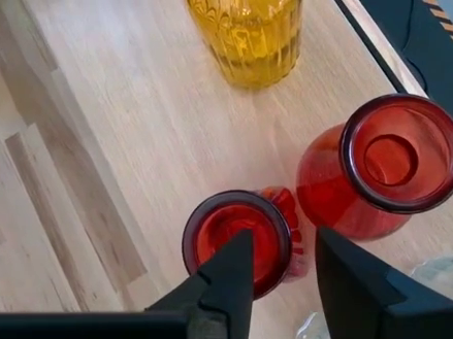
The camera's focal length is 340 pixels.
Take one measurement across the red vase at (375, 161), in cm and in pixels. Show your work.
Real size: about 3.7 cm
Edge pixels: (348, 120), (410, 213)
Size in the image = sqrt((410 - 348)^2 + (213 - 120)^2) = 112 px
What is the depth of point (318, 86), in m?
0.227
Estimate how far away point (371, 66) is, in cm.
22.4
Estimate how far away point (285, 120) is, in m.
0.226
